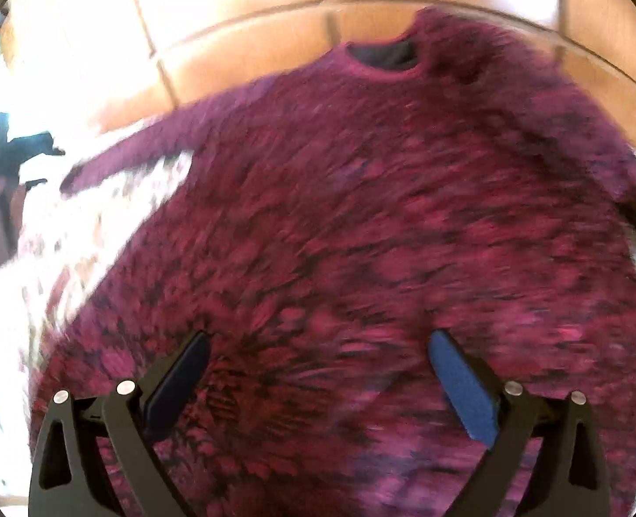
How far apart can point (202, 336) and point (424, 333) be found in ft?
0.313

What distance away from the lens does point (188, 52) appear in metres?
0.356

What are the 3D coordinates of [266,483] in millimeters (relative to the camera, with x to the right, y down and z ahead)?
(-22, 94, 82)

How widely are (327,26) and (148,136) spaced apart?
0.314 meters

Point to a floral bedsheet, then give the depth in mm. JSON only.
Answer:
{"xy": [113, 209], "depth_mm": 218}

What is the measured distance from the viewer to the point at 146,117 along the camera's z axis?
1.631 ft

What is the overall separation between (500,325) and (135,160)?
39.5cm

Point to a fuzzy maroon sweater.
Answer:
(385, 236)

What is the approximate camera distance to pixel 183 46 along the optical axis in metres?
0.344

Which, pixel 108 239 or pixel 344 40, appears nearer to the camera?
pixel 108 239

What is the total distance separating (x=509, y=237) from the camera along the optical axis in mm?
124

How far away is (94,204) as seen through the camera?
24.1cm

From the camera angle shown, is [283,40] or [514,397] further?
[283,40]

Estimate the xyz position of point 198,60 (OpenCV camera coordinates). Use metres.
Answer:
(-0.228, -0.377, 0.370)

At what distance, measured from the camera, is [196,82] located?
41.3cm

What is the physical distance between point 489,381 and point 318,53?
46.0 cm

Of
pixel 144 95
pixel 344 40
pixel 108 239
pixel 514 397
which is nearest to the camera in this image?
pixel 514 397

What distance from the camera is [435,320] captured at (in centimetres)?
11.2

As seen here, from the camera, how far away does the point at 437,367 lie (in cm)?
9.6
